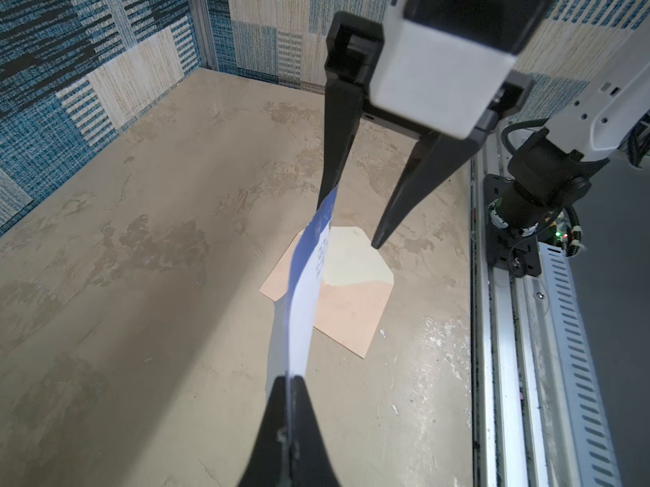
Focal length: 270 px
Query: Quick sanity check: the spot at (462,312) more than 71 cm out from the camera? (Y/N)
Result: N
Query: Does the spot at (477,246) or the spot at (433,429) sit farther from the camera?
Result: the spot at (477,246)
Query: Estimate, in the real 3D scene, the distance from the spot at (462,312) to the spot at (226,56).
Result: 82.9 cm
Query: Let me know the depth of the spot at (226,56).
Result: 74.4 cm
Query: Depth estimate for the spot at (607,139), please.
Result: 35.0 cm
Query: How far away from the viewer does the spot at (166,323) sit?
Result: 34.0 cm
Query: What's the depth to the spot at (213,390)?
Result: 30.8 cm
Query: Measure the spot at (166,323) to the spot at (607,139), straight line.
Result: 56.4 cm
